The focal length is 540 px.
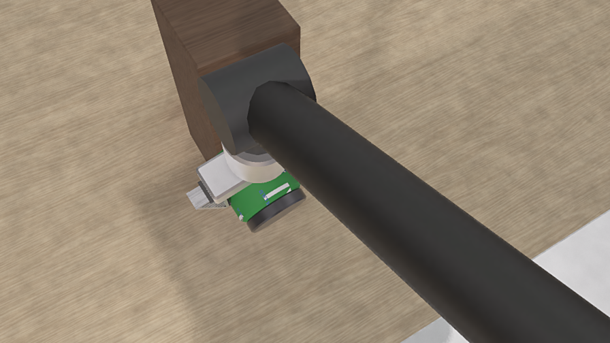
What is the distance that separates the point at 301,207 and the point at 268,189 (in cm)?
96.7

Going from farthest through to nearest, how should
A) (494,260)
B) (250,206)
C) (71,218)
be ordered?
1. (71,218)
2. (250,206)
3. (494,260)

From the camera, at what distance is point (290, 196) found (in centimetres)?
60.9

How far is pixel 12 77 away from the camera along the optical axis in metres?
1.818

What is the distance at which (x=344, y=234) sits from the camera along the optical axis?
1.520 meters

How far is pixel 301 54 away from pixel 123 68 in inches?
24.21

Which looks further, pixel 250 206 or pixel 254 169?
pixel 250 206

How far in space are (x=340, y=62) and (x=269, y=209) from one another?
1342 mm

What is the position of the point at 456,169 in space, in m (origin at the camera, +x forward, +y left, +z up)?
(1.637, -0.463, 0.005)

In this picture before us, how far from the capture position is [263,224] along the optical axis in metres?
0.608

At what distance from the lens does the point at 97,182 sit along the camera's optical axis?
160.4 cm

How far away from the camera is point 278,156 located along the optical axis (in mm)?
310

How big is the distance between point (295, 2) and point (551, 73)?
0.953 metres

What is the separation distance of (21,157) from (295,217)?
869mm

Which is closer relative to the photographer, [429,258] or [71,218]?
[429,258]

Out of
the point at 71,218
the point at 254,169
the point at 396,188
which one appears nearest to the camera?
the point at 396,188

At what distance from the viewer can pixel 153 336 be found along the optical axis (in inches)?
53.74

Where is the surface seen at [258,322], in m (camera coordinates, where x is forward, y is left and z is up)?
(1.386, 0.121, -0.390)

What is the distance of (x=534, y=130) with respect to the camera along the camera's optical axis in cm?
171.9

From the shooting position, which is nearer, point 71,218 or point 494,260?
point 494,260

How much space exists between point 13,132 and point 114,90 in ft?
1.090

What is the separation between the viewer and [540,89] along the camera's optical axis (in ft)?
5.935

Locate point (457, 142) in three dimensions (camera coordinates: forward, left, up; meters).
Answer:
(1.691, -0.480, 0.091)
